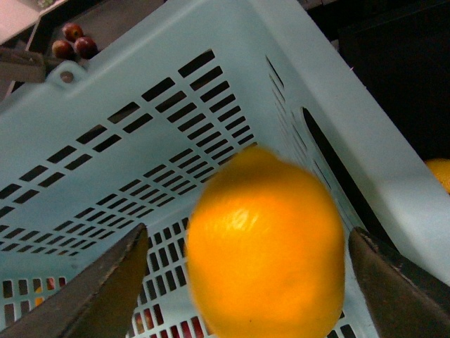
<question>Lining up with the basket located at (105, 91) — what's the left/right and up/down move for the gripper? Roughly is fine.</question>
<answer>9 cm to the left, 3 cm up</answer>
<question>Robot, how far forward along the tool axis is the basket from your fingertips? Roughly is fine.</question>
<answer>11 cm</answer>
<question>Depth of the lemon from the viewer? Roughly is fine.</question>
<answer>9 cm</answer>
